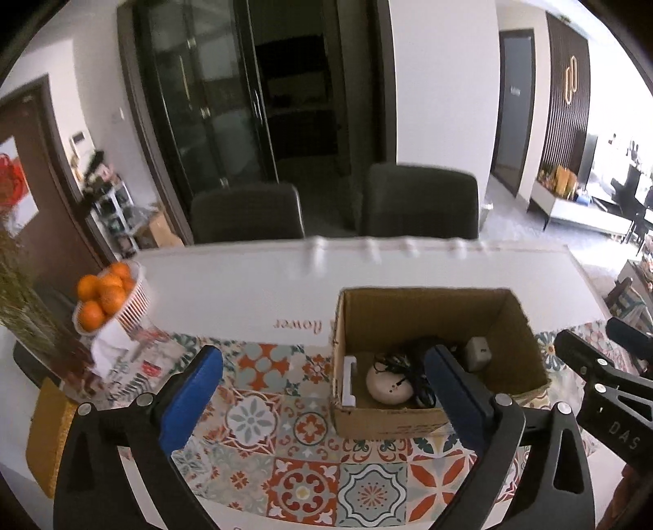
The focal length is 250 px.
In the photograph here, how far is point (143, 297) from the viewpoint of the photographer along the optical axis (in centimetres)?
50.0

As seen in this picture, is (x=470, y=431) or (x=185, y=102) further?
(x=185, y=102)

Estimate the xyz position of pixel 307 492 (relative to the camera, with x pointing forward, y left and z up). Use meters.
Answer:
(0.245, 0.021, -0.290)

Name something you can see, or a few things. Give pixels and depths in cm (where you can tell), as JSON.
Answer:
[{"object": "white bench", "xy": [578, 215]}, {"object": "patterned tile-print mat", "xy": [302, 489], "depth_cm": 24.8}, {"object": "open brown cardboard box", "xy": [429, 420], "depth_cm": 20.2}]

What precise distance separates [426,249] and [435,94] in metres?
0.986

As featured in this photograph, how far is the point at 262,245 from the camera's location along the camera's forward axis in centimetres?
64.1

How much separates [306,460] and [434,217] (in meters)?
0.715

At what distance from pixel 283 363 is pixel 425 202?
0.608m

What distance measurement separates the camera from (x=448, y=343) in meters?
0.350

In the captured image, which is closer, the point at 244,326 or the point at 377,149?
the point at 244,326

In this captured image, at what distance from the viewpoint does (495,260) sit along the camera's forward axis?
20.42 inches

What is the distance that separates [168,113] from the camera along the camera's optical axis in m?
1.137

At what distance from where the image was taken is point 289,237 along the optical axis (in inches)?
26.49

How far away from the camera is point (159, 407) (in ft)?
0.209

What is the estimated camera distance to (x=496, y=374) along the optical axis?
0.283 m

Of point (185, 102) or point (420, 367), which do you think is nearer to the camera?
point (420, 367)

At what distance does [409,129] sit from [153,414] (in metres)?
1.413

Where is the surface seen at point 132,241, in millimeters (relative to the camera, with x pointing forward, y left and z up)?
(1504, 1464, 275)
